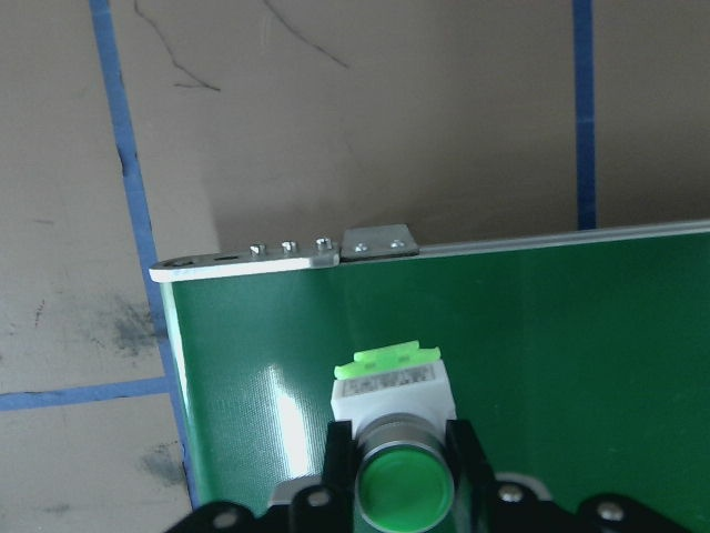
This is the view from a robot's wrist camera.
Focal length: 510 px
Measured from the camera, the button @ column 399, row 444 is 13.4 cm away.
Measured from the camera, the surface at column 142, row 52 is 26.0 cm away.
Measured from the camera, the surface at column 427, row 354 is 17.4 cm away.
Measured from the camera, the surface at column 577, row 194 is 27.5 cm away.
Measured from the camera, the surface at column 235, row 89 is 26.4 cm away.
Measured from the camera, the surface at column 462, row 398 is 22.4 cm away.
